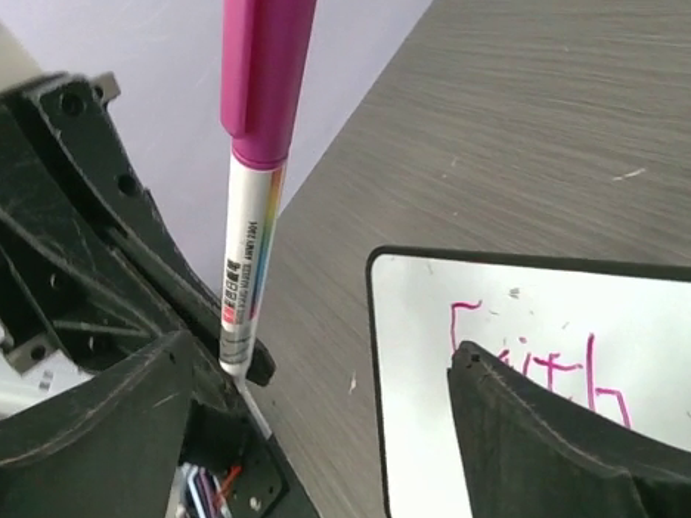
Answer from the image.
Which one is less deep in the scene, point (303, 104) or point (526, 287)?
[A] point (526, 287)
[B] point (303, 104)
Answer:
[A] point (526, 287)
I'd like the distance from the camera to point (489, 115).
[A] 584 millimetres
[B] 271 millimetres
[C] 126 millimetres
[D] 59 millimetres
Answer:
[A] 584 millimetres
Does point (456, 487) lie farther from the camera than point (581, 158)?
[A] Yes
[B] No
Answer:
[B] No
Estimate the camera's range to point (130, 99).
[A] 1196 millimetres
[B] 697 millimetres
[C] 2052 millimetres
[D] 3522 millimetres
Answer:
[B] 697 millimetres
What is the distance between the camera and point (313, 371)?
[A] 850 millimetres
[B] 590 millimetres
Answer:
[B] 590 millimetres
Compute the norm of the vector from point (303, 104) to point (526, 287).
[A] 575 millimetres
[B] 318 millimetres
Answer:
[A] 575 millimetres
